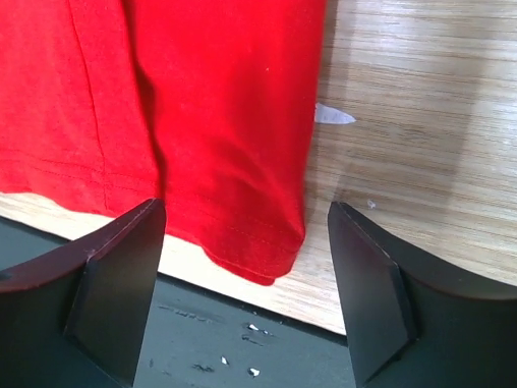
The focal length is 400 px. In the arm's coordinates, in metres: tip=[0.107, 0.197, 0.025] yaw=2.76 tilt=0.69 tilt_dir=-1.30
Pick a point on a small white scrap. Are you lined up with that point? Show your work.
Small white scrap: at (326, 114)
Spot straight below the gripper: (256, 202)
Gap right in the image ≈ 0.024 m
Gap up in the image ≈ 0.037 m
Image right, in the arm's axes = (cos(yaw), sin(yaw)) = (cos(2.76), sin(2.76)) = (-0.928, 0.372)
Image up, in the arm's axes = (-sin(yaw), cos(yaw)) = (-0.372, -0.928)
Move = gap right · image right + gap up · image up = 0.024 · (-0.928, 0.372) + 0.037 · (-0.372, -0.928) = (-0.036, -0.025) m
Goal = tip + move = (0.107, 0.197) + (-0.036, -0.025) = (0.071, 0.172) m
Distance to move = √((-0.036)² + (-0.025)²) = 0.044 m
Lined up (within 0.02 m)? 0.044 ≥ 0.02, so no
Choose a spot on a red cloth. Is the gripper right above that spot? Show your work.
Red cloth: at (126, 62)
Spot straight below the gripper: (256, 202)
Gap right in the image ≈ -0.055 m
Gap up in the image ≈ 0.052 m
Image right, in the arm's axes = (cos(yaw), sin(yaw)) = (cos(2.76), sin(2.76)) = (-0.928, 0.372)
Image up, in the arm's axes = (-sin(yaw), cos(yaw)) = (-0.372, -0.928)
Move = gap right · image right + gap up · image up = -0.055 · (-0.928, 0.372) + 0.052 · (-0.372, -0.928) = (0.032, -0.069) m
Goal = tip + move = (0.107, 0.197) + (0.032, -0.069) = (0.139, 0.128) m
Distance to move = √(0.032² + (-0.069)²) = 0.076 m
Lined up (within 0.02 m)? 0.076 ≥ 0.02, so no
